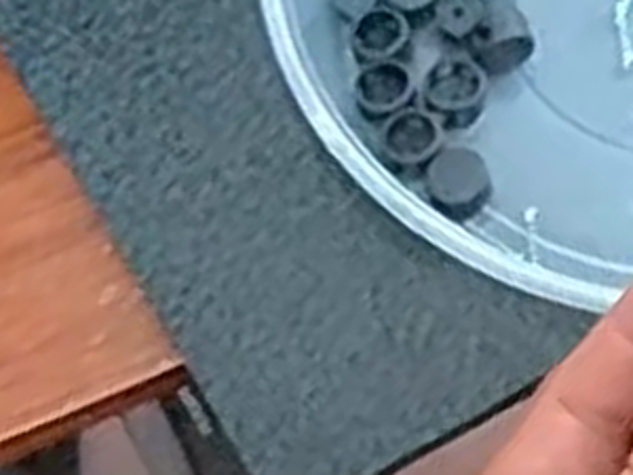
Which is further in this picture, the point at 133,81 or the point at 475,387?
the point at 133,81

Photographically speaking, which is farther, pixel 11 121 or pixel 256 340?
pixel 11 121

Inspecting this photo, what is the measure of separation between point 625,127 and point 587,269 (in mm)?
45

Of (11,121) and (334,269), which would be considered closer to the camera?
(334,269)

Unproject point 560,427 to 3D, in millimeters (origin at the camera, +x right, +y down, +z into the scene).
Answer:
(46, 36, 306)

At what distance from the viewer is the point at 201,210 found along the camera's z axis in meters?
0.461

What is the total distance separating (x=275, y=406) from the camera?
1.409 ft

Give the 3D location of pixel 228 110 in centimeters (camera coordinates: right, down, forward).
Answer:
(-2.5, -3.6, 47.5)

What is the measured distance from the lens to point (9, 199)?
48.8 cm

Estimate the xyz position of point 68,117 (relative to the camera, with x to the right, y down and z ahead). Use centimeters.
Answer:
(-7.2, -3.5, 48.6)

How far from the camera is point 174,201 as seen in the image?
0.464 meters

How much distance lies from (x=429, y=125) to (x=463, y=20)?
0.034m

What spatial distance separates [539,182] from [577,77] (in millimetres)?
35

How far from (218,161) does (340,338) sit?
67 mm

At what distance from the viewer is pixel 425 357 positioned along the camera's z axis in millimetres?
430

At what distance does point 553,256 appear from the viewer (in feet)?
1.426

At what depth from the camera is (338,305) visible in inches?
17.31

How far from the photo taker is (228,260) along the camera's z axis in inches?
17.82

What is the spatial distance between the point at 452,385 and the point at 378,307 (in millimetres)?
30

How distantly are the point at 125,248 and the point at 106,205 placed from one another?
0.049 feet

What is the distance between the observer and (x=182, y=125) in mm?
475
